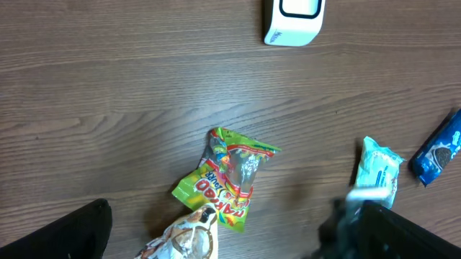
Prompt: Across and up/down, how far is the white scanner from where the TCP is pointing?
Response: 0.097 meters to the right, 0.065 meters up.

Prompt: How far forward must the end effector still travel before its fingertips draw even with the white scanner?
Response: 0.343 meters.

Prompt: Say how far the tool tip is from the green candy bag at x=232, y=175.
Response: 0.275 meters.

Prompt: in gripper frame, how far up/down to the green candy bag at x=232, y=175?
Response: 0.153 meters down.

